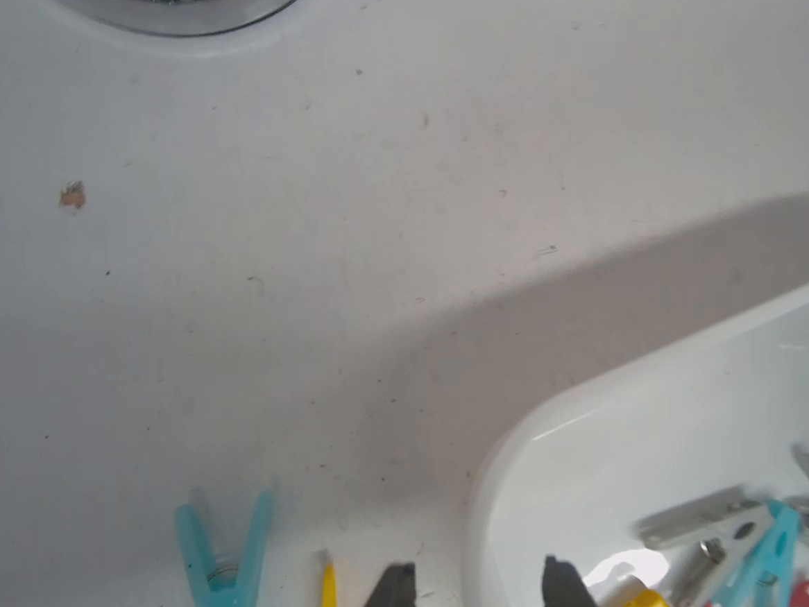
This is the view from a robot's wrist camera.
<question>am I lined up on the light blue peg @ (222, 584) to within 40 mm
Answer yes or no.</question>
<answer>No</answer>
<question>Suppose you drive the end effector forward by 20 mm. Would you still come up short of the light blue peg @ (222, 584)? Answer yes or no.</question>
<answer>Yes</answer>
